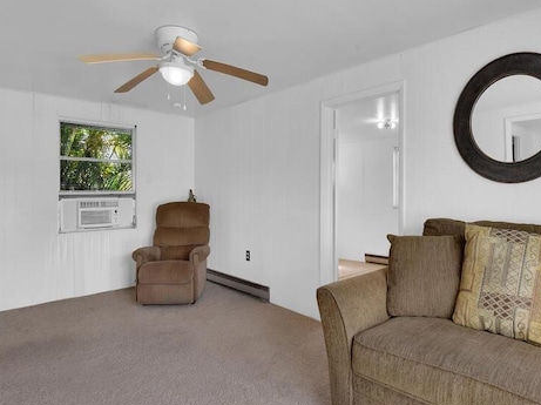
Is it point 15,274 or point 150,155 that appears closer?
point 15,274

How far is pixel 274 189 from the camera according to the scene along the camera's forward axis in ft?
12.6

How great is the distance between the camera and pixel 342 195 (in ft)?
21.7

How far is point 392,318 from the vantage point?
6.11ft

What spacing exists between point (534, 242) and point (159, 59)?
233cm

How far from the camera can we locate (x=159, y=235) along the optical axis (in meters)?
4.45

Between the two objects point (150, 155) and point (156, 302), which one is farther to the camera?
point (150, 155)

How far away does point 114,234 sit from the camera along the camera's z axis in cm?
455

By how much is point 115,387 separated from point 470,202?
2.52 metres

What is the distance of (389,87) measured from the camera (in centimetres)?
271

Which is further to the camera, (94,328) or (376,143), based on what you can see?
(376,143)

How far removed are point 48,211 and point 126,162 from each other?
1008 millimetres

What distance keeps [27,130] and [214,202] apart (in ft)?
7.01

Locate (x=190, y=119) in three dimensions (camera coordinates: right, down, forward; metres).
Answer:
(-1.11, -1.19, 5.11)

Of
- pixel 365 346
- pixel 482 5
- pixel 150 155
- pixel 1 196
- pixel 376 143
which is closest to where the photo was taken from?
pixel 365 346

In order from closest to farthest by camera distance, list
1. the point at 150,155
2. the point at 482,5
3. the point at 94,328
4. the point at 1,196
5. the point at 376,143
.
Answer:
the point at 482,5, the point at 94,328, the point at 1,196, the point at 150,155, the point at 376,143

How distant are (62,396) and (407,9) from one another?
305cm

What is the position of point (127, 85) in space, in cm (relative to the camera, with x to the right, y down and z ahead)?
(-103, -86, 267)

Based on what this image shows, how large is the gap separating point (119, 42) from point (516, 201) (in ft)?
9.40

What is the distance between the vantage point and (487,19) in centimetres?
209

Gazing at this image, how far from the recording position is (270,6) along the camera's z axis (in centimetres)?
204

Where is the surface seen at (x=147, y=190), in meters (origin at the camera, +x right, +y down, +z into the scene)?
(-1.58, -0.16, 4.77)

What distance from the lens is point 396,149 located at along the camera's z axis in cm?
569
